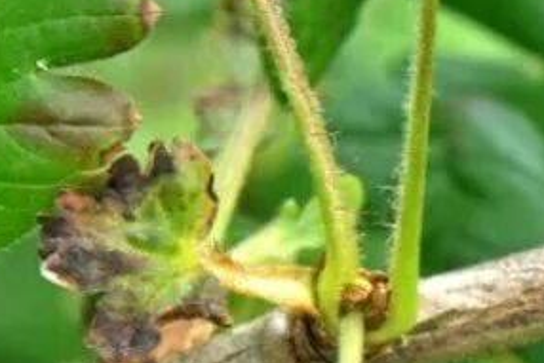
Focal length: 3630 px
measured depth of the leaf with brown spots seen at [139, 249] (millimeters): 174
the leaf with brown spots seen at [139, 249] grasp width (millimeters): 11
